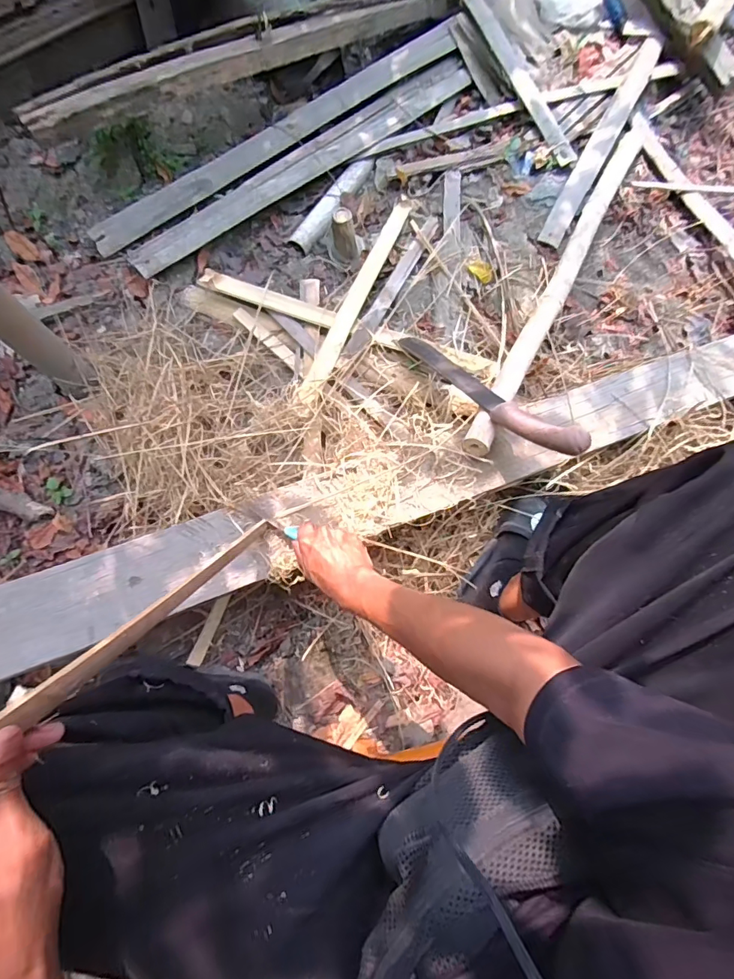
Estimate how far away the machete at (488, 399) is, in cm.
69.6
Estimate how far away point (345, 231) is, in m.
0.884
